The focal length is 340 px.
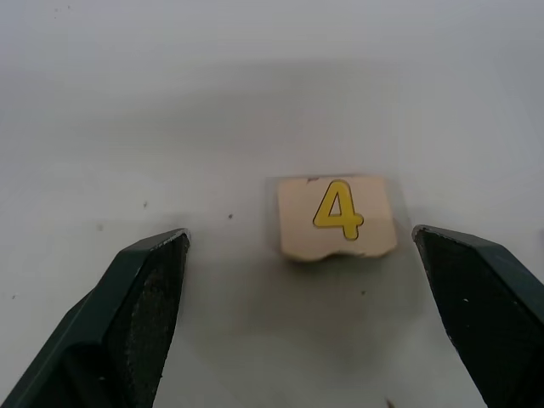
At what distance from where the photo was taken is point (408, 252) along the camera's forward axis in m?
0.107

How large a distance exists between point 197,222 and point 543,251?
114mm

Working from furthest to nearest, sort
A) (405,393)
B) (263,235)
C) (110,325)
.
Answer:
1. (263,235)
2. (405,393)
3. (110,325)

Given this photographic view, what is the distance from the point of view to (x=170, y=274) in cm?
8.4

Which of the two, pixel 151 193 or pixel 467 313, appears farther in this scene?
pixel 151 193

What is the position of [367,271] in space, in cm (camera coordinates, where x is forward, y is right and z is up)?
(10.4, 3.0, -2.1)

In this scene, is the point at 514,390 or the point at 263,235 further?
the point at 263,235

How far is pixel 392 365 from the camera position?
0.092m

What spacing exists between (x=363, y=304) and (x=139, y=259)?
65mm

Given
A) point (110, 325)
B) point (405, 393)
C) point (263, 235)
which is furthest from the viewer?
point (263, 235)

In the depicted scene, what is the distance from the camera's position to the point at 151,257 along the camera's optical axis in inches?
2.89

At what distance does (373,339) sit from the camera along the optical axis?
0.095 metres

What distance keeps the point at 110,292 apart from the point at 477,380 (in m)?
0.079

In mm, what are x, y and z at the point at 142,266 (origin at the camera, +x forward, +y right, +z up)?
(69, -27, -13)

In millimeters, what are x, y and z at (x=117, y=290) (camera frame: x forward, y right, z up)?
(63, -29, -16)

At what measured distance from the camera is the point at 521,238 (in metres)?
0.110

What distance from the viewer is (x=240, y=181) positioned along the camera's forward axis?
118 mm

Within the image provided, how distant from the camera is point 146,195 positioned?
11.6 cm

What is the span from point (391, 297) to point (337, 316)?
0.057 ft

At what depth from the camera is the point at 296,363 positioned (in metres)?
0.093

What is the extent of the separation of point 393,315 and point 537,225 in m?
0.062

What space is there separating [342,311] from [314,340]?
0.012m

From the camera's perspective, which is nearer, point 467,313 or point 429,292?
point 467,313
